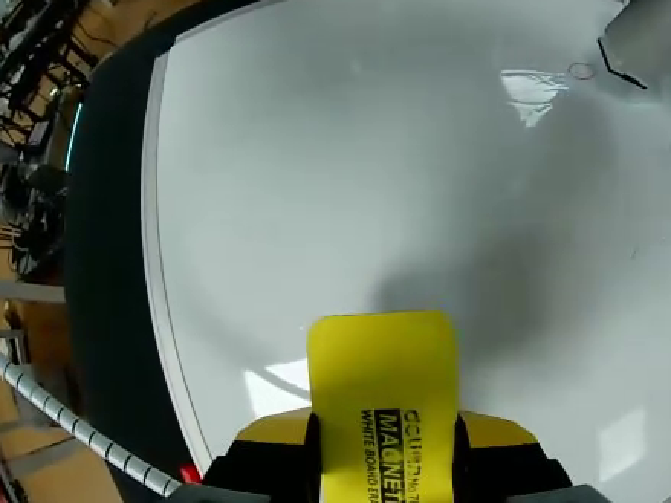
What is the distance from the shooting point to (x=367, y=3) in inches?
8.84

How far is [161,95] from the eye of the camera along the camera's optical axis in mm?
240

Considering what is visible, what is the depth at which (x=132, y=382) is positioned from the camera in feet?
0.647

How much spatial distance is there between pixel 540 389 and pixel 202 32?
41.3 cm

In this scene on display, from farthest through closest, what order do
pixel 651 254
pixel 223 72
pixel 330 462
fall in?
pixel 223 72, pixel 651 254, pixel 330 462

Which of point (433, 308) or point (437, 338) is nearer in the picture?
point (437, 338)

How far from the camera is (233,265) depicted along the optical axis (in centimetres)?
19.7

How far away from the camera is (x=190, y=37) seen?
0.252m

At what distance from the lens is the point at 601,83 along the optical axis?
181 mm

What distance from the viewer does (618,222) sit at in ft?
0.531

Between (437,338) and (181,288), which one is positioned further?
(181,288)

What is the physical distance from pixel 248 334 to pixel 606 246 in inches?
9.55

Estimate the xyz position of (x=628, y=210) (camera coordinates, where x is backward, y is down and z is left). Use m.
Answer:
(-0.161, -0.036, -0.211)

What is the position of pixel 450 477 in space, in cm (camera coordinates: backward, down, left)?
(-8.0, 7.3, -3.4)

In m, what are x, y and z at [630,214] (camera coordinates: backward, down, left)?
(-0.161, -0.033, -0.212)

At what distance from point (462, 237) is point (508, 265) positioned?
0.108ft

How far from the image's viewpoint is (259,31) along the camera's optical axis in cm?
23.5

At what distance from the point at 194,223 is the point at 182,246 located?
0.70 inches

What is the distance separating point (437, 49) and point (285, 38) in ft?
0.410

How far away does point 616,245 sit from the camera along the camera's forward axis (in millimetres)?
160

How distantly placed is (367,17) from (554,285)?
0.253m

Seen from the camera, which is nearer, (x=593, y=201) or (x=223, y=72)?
(x=593, y=201)

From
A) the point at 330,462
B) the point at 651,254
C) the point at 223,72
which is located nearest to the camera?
the point at 330,462
